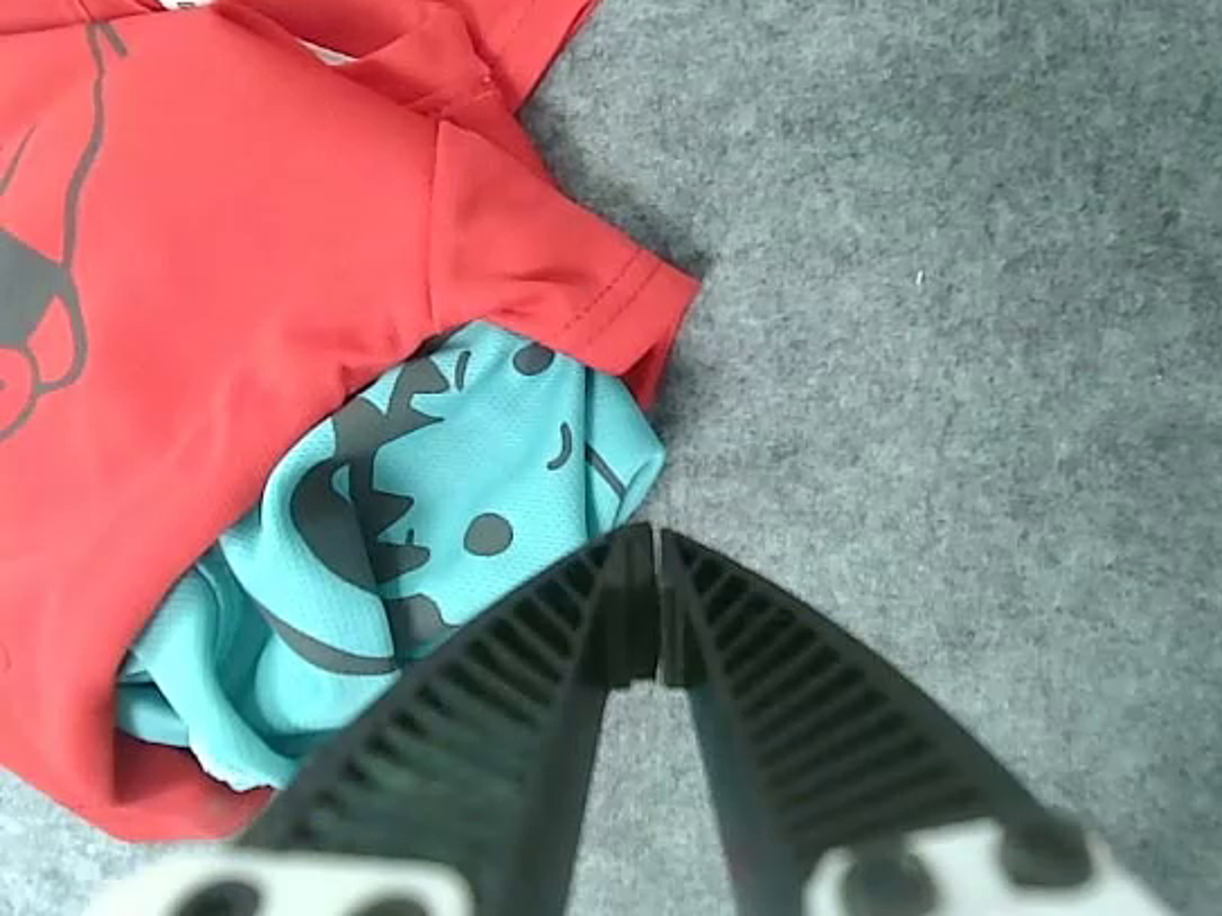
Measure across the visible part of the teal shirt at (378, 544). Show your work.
Physical size ~ 12.4 cm
Opposite edges: (132, 736), (599, 372)
Size in pixels = sqrt((599 - 132)**2 + (736 - 372)**2) = 592 px
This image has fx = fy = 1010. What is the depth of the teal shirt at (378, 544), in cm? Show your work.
Distance = focal length * physical size / size in pixels = 1010 * 12.4 / 592 = 21.2 cm
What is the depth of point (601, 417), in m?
0.228
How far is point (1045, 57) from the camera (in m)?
0.239
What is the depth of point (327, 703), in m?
0.201
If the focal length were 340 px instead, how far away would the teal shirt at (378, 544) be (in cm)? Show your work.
Distance = focal length * physical size / size in pixels = 340 * 12.4 / 592 = 7.1 cm
